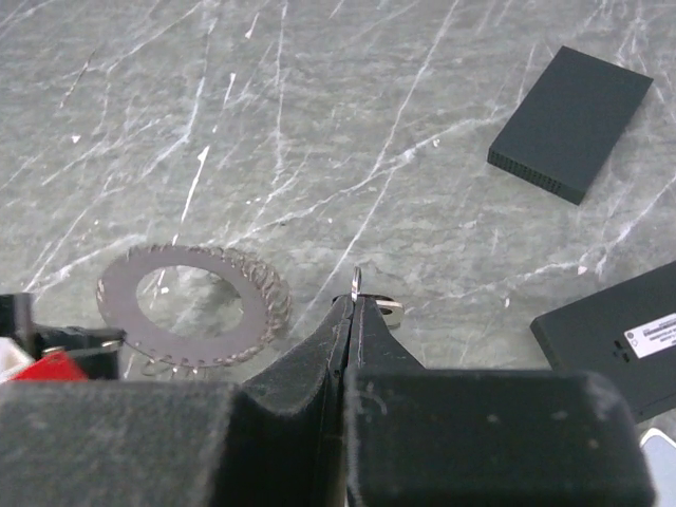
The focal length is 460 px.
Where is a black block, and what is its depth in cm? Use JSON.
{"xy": [570, 123], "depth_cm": 45.0}
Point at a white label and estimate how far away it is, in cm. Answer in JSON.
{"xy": [663, 333], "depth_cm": 35.7}
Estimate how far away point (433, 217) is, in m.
0.452
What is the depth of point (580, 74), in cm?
47.4
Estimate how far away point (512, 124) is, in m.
0.458
